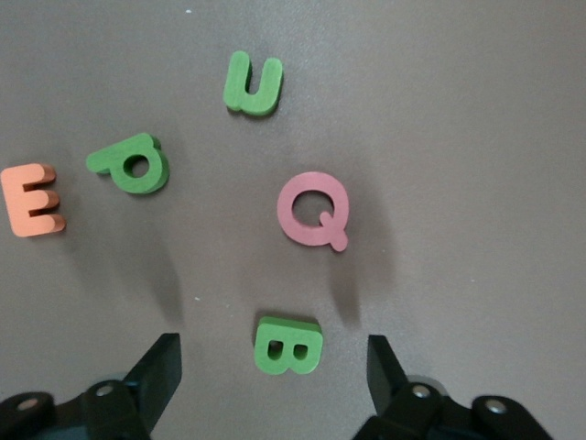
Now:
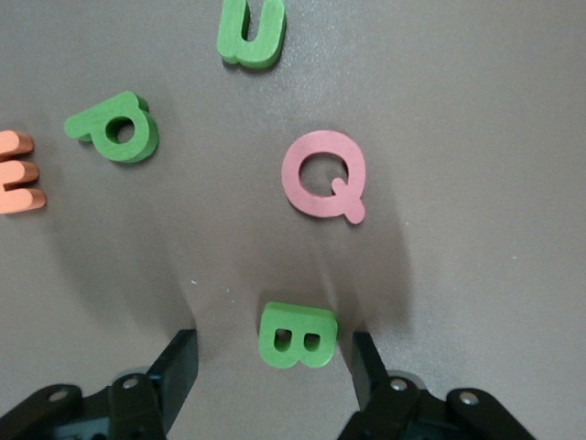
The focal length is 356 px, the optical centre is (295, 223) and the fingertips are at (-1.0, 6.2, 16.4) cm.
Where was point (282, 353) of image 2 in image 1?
[274, 362]
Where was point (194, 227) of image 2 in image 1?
[199, 251]
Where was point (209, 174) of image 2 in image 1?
[213, 205]
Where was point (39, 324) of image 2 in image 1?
[55, 333]
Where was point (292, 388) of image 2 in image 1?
[282, 391]
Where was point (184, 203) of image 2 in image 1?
[190, 230]
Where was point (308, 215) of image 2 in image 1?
[299, 243]
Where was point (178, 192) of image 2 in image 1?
[185, 220]
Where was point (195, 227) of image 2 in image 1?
[199, 251]
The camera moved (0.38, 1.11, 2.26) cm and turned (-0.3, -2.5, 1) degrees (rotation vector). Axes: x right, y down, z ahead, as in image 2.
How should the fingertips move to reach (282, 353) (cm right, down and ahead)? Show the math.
Match in image 1: (274, 362)
Lens distortion: small
With the camera's turn undone = (274, 362) rotated by (0.3, 2.5, -1) degrees = (292, 360)
Parallax in x = 292 - 282 = 10 px
Pixels from centre = 292 - 295 = -3 px
Depth = (focal length × move right - pixels from centre × move ahead) / parallax = (356 × 0.38 - (-3) × 2.26) / 10 = (135.28 - (-6.78)) / 10 = 142.06 / 10 = 14.2 cm
Right of the camera = (x - centre x) × depth / focal length = (282 - 295) × 14.2 / 356 = -0.5 cm
Down from the camera = (y - centre y) × depth / focal length = (353 - 223) × 14.2 / 356 = 5.2 cm
From the fingertips = (right, down, depth) - fingertips = (-0.5, 5.2, 14.2) - (-1.0, 6.2, 16.4) = (0.5, -1.0, -2.2) cm
Between the fingers? maybe
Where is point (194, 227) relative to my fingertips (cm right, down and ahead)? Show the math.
Match in image 1: (199, 251)
Lens distortion: small
With the camera's turn undone = (199, 251) rotated by (0.3, 2.5, -1) degrees = (216, 250)
Parallax in y = 250 - 227 = 23 px
Pixels from centre = 250 - 223 = 27 px
Depth = (focal length × move down - pixels from centre × move ahead) / parallax = (356 × 1.11 - 27 × 2.26) / 23 = (395.16 - 61.02) / 23 = 334.14 / 23 = 14.5 cm
Right of the camera = (x - centre x) × depth / focal length = (194 - 295) × 14.5 / 356 = -4.1 cm
Down from the camera = (y - centre y) × depth / focal length = (227 - 223) × 14.5 / 356 = 0.2 cm
From the fingertips = (right, down, depth) - fingertips = (-4.1, 0.2, 14.5) - (-1.0, 6.2, 16.4) = (-3.1, -6.0, -1.9) cm
Between the fingers? no
